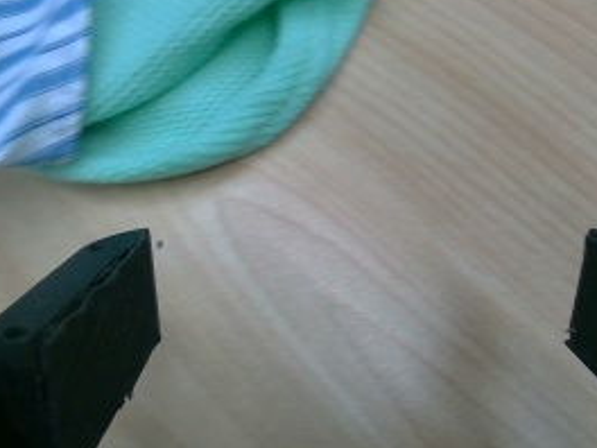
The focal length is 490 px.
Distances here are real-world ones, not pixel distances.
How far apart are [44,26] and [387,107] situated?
0.094 m

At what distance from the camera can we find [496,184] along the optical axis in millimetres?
134

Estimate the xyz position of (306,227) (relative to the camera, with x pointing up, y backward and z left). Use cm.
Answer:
(-0.1, -12.8, -0.2)

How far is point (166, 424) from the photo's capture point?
112 millimetres

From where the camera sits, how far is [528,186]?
134 millimetres

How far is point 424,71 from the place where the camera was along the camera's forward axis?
146mm

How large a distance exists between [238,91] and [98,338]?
0.269ft

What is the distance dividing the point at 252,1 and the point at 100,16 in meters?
0.043

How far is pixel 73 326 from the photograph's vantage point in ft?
0.214

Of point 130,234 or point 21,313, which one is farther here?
point 130,234

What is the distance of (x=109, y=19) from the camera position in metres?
0.137

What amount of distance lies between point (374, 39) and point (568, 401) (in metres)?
0.113

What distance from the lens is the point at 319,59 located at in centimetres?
13.9

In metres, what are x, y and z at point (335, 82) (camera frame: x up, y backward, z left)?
(0.042, -0.143, -0.011)

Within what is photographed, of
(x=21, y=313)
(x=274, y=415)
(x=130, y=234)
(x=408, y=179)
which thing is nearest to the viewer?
(x=21, y=313)

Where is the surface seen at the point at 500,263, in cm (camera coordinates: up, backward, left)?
(-1.0, -12.6, -5.3)

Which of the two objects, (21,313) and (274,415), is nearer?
(21,313)

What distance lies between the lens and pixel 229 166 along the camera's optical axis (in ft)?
0.439

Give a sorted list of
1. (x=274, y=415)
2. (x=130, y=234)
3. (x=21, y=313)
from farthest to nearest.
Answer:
(x=274, y=415)
(x=130, y=234)
(x=21, y=313)

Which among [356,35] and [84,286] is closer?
[84,286]

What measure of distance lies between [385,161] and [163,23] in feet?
0.234

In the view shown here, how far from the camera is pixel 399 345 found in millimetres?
119

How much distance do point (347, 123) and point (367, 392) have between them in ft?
0.237
